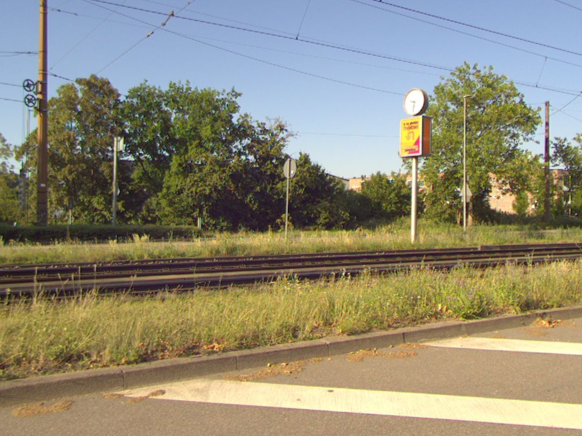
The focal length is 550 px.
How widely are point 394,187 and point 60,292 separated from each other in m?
48.4

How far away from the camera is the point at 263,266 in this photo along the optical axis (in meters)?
11.5

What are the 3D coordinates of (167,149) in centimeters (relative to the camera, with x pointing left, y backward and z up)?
(1010, -4420, 539)

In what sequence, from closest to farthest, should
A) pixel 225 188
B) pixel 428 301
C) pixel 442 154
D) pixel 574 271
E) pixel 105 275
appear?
pixel 428 301 < pixel 574 271 < pixel 105 275 < pixel 225 188 < pixel 442 154

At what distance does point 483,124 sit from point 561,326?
1790 inches

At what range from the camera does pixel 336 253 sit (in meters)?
15.5

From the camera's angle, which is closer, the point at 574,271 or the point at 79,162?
the point at 574,271

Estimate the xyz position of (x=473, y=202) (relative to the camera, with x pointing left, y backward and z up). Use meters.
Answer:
(-16.45, -51.43, 1.38)

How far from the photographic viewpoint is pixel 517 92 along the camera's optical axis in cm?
4829

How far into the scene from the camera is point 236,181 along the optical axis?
43.6 meters

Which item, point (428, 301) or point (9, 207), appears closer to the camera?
point (428, 301)

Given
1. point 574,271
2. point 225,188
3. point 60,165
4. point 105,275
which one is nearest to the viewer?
point 574,271

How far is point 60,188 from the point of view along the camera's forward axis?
133 feet

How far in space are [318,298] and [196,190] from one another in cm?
3451

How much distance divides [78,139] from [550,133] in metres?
45.0

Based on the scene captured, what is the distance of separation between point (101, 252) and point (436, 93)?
40.7 meters

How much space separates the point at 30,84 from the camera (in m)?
24.8

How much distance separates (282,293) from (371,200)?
46.8 meters

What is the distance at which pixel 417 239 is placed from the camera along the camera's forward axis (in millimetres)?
19203

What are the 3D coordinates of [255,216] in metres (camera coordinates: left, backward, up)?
(2.89, -43.74, 0.15)

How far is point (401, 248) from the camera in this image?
17.1m

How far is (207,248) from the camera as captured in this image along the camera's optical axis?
14.4 metres

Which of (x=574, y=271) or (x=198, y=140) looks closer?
(x=574, y=271)
